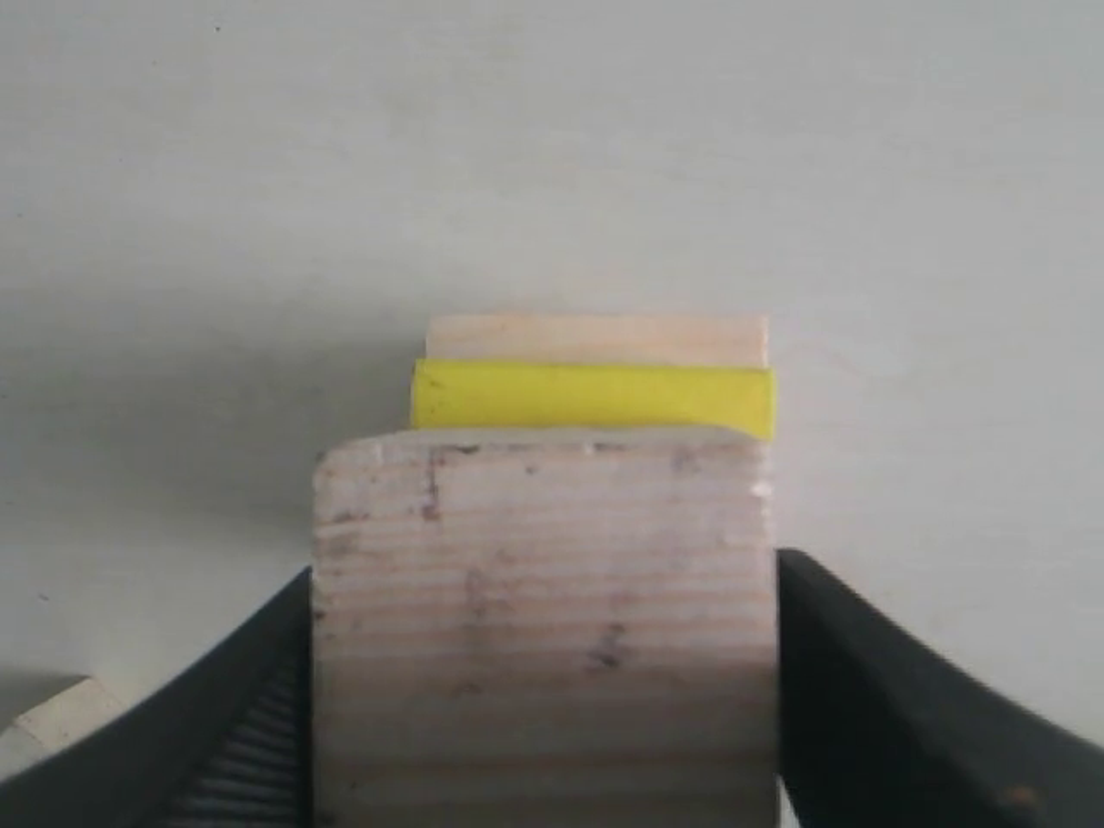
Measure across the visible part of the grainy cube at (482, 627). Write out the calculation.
Real size ~ 5.1 cm
Edge pixels: (313, 627), (777, 627)
Apparent size = 777 - 313 = 464 px
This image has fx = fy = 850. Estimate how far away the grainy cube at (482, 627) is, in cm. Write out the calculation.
Distance from the camera = focal length * real size / apparent size = 850 * 5.1 / 464 = 9.3 cm
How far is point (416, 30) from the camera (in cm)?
28.8
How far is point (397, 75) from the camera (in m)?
0.289
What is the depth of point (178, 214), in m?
0.297
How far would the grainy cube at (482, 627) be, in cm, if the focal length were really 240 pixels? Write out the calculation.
Distance from the camera = focal length * real size / apparent size = 240 * 5.1 / 464 = 2.6 cm
